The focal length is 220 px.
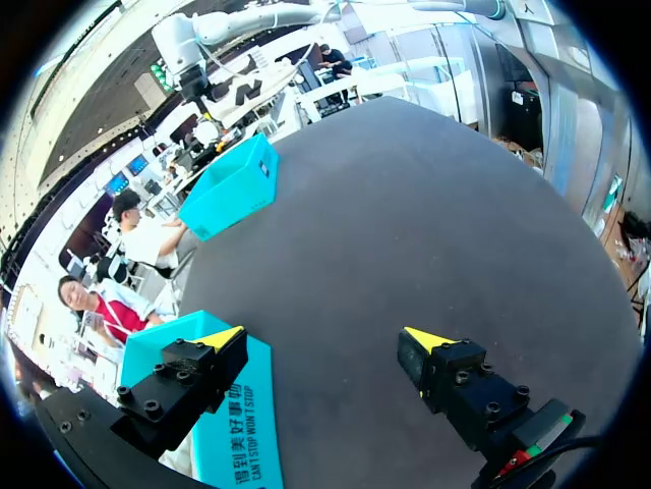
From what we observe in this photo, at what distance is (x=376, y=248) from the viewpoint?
0.35 meters

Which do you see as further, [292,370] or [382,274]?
[382,274]

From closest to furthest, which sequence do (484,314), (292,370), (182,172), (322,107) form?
1. (484,314)
2. (292,370)
3. (182,172)
4. (322,107)

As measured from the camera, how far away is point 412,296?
0.911ft

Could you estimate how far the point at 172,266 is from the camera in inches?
54.16

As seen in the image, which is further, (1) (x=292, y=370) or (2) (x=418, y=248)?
(2) (x=418, y=248)

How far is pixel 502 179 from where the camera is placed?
0.31m

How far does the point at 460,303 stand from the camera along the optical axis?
0.787ft

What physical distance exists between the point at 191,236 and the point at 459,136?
1650mm

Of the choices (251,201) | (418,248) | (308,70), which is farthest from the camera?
(308,70)

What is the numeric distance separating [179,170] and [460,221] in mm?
2750

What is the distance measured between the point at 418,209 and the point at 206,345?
1.266 feet

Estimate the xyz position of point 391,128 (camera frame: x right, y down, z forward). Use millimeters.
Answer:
(227, -406, 618)

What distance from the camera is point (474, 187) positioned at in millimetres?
337

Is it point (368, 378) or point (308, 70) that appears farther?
point (308, 70)

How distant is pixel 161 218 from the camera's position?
3.33 metres

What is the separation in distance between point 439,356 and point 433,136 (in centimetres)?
63.3

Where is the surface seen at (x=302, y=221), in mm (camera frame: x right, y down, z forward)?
(-47, -64, 485)

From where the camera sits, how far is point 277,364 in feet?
0.97

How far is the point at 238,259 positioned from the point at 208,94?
1.594 feet

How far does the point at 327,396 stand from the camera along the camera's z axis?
0.777ft

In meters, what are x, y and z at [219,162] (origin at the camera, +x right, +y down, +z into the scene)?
(-0.458, -0.383, 0.811)

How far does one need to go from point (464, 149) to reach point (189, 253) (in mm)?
1699
